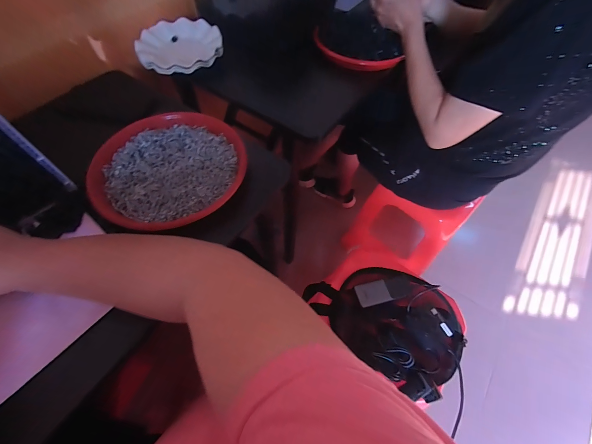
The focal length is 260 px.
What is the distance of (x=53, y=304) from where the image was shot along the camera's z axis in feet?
1.02

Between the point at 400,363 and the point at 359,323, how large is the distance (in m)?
0.11

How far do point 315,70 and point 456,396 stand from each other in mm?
840

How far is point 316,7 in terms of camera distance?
663 millimetres

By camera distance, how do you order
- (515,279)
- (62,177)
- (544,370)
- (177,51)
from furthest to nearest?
(515,279), (544,370), (177,51), (62,177)

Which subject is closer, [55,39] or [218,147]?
[218,147]

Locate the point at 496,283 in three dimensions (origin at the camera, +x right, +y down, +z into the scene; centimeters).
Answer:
(90.3, 27.5, 116.3)

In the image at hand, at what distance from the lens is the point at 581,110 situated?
0.41 metres

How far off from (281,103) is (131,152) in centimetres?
40.4

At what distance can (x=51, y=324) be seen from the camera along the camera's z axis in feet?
0.99

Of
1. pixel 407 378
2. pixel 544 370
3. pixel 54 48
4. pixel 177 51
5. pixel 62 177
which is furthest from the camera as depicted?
pixel 544 370

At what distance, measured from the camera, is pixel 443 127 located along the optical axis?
1.600ft

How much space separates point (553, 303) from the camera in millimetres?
1092

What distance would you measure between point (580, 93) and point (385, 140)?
38.6cm

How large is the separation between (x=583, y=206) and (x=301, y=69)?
1641 millimetres

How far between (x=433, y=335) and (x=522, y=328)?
2.669ft

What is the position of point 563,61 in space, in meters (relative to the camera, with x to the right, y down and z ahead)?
(0.358, -0.215, 0.346)

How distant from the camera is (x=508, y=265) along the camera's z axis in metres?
1.20

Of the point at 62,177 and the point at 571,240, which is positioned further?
the point at 571,240

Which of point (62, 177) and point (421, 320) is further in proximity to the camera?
point (421, 320)

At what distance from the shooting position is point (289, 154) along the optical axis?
71.8cm

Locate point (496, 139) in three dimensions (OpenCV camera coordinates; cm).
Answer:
(38.2, -15.8, 49.2)

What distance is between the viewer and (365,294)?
1.899ft
